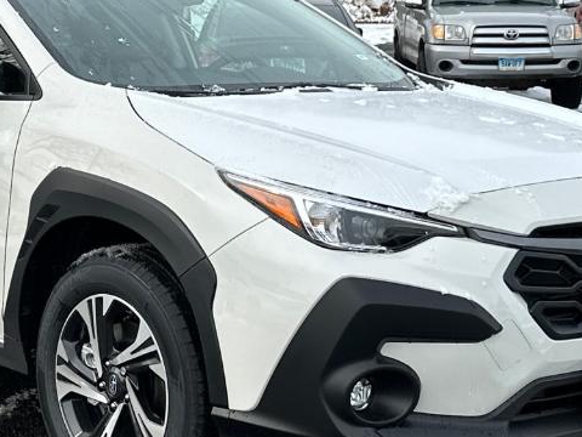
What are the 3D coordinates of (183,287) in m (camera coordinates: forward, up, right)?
(3.35, -0.18, -0.29)

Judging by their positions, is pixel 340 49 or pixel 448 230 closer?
pixel 448 230

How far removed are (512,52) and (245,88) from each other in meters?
11.6

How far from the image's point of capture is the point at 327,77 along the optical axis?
449cm

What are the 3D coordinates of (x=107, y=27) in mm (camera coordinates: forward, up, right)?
(4187, 641, -615)

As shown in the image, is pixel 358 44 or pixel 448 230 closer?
pixel 448 230

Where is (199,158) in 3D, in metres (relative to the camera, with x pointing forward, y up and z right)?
(3.38, 0.16, -0.25)

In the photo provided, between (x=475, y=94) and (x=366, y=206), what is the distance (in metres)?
1.54

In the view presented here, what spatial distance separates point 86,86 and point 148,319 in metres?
0.79

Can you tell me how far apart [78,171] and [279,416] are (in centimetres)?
97

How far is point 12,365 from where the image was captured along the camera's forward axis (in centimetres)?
394

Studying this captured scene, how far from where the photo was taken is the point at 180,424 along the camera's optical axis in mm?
3408

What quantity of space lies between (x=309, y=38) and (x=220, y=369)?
1.89 meters

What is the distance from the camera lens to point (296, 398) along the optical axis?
3182mm

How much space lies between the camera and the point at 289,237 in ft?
10.4

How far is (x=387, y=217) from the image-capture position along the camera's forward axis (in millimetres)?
3177

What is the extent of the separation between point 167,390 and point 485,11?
1266cm

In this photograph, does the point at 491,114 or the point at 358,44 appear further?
the point at 358,44

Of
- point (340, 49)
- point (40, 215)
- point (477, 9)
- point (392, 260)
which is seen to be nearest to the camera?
point (392, 260)

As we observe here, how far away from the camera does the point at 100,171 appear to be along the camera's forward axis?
11.8ft

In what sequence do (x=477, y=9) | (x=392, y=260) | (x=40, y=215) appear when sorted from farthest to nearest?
(x=477, y=9) > (x=40, y=215) > (x=392, y=260)

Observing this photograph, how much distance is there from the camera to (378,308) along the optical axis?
3.10 meters

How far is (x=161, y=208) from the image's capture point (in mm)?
3393
